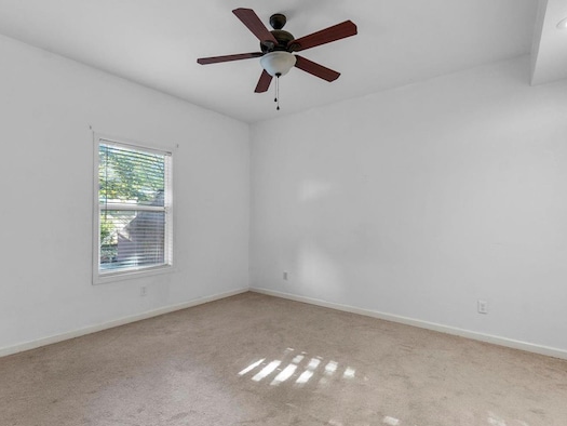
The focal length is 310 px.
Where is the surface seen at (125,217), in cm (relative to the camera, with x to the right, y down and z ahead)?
(-186, 6, 360)

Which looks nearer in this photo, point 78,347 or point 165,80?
point 78,347

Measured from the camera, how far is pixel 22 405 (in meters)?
1.96

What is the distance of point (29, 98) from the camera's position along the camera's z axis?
282cm

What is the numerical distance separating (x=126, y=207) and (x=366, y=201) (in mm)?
2917

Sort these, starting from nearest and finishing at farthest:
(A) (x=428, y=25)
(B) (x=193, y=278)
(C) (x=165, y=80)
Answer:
(A) (x=428, y=25)
(C) (x=165, y=80)
(B) (x=193, y=278)

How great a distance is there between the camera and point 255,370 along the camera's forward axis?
98.5 inches

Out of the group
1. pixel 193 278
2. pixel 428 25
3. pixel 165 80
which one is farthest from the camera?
pixel 193 278

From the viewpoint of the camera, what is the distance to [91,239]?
3.24 metres

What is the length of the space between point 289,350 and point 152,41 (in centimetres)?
306

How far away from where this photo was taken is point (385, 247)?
3845 millimetres

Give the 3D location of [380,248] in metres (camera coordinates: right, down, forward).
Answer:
(1.19, 0.43, 3.87)

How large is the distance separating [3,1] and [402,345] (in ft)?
14.3

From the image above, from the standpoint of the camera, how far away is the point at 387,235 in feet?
12.6

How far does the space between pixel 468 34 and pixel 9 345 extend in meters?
4.80

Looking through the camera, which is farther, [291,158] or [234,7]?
[291,158]

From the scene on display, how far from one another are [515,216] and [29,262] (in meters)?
4.60

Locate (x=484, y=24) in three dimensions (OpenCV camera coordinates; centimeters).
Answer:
(160, -151, 254)

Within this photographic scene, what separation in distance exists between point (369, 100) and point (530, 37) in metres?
1.62

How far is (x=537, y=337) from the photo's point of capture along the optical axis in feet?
9.65

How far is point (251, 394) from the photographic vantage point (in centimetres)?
215

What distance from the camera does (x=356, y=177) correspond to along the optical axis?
4086mm

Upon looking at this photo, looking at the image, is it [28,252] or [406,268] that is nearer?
[28,252]
